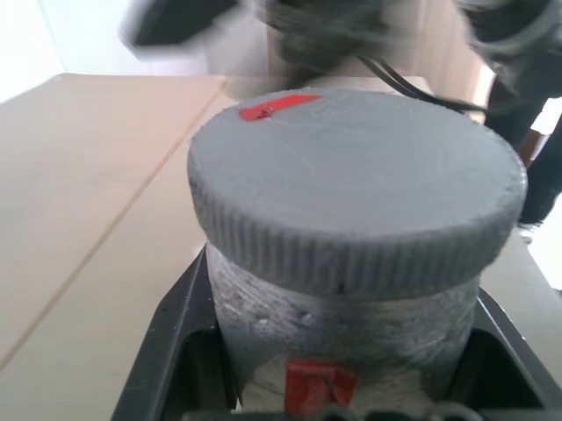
Q1. Given the ribbed jar near (342, 320) and point (22, 353), return the one farther from the camera.
A1. point (22, 353)

Q2. Depth-wise, which is further back, point (534, 283) or point (364, 127)?
A2. point (534, 283)

Q3. Compare the depth of point (56, 54) and point (116, 212); which is closer to the camera?
A3. point (116, 212)

Q4. Report the point-to-point distance between the ribbed jar near (342, 320) and point (22, 353). Give it in inches. Leave out the unit.
A4. 10.8

